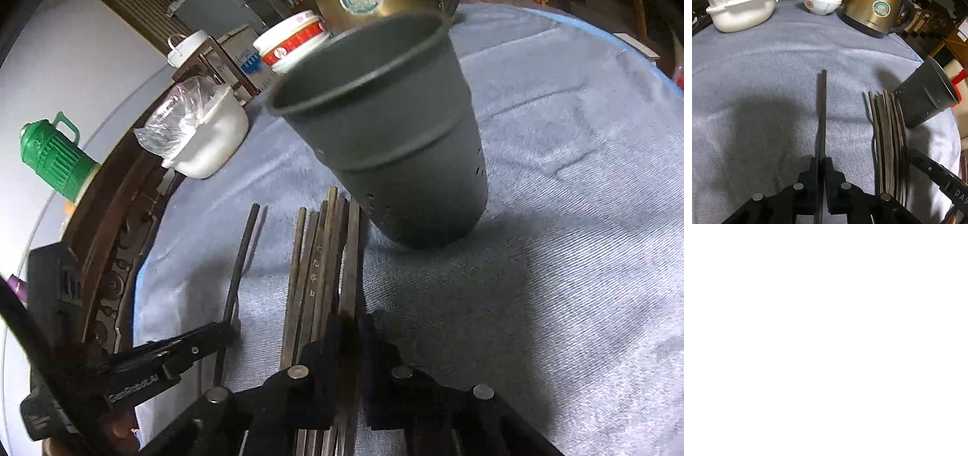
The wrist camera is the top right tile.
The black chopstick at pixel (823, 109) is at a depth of 143mm.
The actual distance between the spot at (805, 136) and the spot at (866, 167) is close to 75mm.
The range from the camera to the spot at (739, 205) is 72mm.
